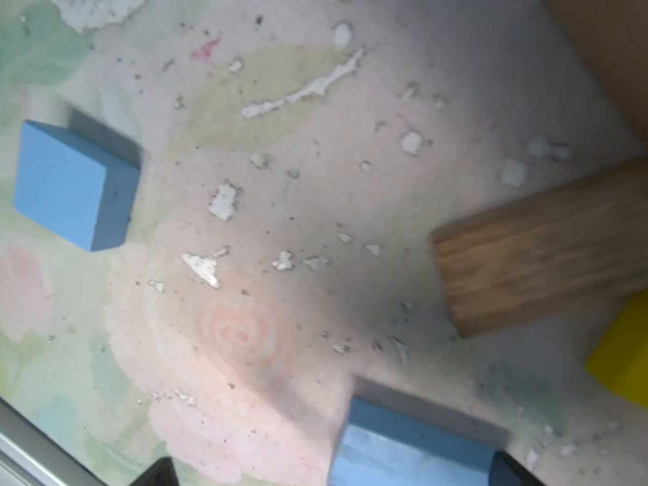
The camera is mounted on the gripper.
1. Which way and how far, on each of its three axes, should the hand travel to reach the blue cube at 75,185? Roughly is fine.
80 millimeters to the left, 70 millimeters up and 39 millimeters forward to reach the blue cube at 75,185.
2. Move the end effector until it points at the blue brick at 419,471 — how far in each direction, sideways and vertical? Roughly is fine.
Move 31 millimeters to the right and 12 millimeters down.
